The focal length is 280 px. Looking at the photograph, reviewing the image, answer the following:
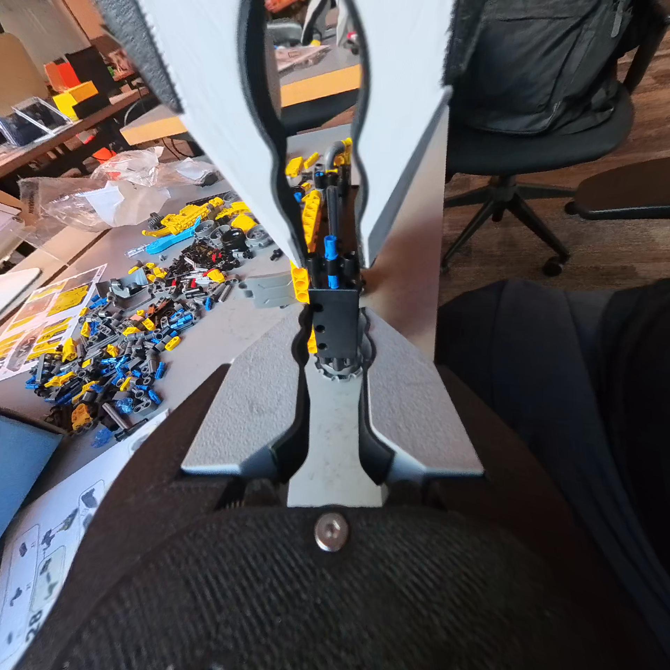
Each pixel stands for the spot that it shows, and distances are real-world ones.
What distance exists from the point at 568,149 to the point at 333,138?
0.669 meters

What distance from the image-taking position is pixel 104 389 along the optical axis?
0.259m

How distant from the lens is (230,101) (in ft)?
0.244

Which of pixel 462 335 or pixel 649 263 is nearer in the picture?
pixel 462 335

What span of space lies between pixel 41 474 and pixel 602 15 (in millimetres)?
1182

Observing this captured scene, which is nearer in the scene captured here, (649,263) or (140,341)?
(140,341)

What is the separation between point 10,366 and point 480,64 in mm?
1134

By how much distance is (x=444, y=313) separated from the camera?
375mm

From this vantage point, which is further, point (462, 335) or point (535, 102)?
point (535, 102)

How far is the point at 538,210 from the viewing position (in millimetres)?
1268

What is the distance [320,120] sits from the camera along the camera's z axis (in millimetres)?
597

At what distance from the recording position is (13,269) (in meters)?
0.523

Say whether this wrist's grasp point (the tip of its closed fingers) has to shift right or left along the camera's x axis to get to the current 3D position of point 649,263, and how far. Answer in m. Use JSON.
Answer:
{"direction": "right", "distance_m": 1.094}

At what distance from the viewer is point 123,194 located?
401mm

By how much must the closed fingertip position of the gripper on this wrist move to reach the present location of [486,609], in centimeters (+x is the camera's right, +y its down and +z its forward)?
(2.3, 5.5, -11.1)

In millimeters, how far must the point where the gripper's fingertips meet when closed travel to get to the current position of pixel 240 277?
208

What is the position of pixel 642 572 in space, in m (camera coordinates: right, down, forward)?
(0.188, 0.145, 0.171)

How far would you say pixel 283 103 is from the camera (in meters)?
0.544

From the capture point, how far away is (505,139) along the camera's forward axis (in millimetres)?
807

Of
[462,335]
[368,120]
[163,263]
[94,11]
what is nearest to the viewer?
[368,120]

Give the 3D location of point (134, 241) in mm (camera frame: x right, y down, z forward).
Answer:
(-331, -154, 465)

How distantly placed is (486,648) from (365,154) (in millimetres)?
106

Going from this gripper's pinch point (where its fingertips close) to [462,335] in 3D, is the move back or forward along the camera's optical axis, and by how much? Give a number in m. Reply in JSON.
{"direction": "forward", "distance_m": 0.180}

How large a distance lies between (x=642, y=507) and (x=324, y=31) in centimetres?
98.7

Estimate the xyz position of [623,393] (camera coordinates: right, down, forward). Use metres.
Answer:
(0.217, 0.044, 0.212)

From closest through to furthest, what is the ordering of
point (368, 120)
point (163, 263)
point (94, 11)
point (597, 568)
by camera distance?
point (368, 120) → point (597, 568) → point (163, 263) → point (94, 11)

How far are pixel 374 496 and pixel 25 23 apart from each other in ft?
25.475
